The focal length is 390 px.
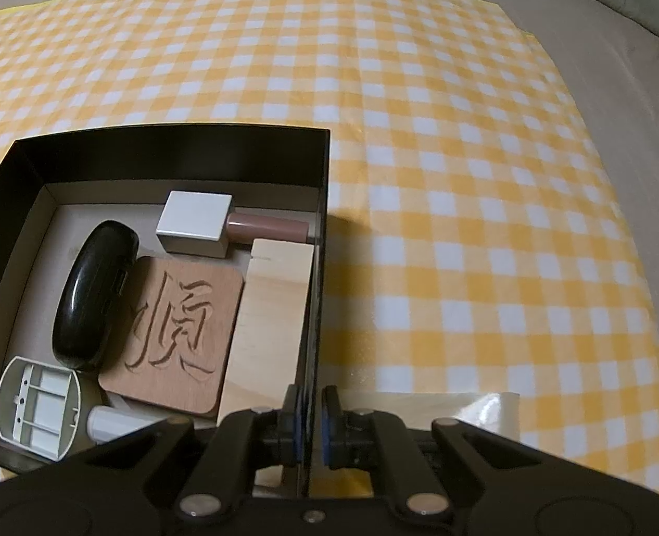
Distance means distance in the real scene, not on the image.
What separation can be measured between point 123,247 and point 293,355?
102 millimetres

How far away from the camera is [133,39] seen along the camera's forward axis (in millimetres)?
349

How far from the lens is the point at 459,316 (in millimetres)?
222

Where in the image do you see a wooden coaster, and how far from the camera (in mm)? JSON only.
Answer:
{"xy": [176, 331], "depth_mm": 180}

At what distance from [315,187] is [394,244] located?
61mm

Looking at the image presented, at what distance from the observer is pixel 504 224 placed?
0.845 feet

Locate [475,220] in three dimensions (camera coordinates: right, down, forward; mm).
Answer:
(102, -34, 256)

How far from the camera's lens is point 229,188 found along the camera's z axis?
0.744 feet

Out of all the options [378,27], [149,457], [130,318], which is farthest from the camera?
[378,27]

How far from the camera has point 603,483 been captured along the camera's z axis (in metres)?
0.049

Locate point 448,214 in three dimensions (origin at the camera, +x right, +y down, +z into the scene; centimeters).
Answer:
(8.2, -3.8, 25.6)

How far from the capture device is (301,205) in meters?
0.237

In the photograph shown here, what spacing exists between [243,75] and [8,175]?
21.5 cm

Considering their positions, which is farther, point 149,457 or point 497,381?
point 497,381

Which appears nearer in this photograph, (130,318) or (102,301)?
(102,301)

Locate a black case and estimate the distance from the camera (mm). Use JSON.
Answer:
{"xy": [92, 295], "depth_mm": 159}

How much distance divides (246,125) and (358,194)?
96mm

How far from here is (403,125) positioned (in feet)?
0.959

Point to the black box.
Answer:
(324, 248)

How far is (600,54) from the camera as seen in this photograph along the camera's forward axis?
0.450 m
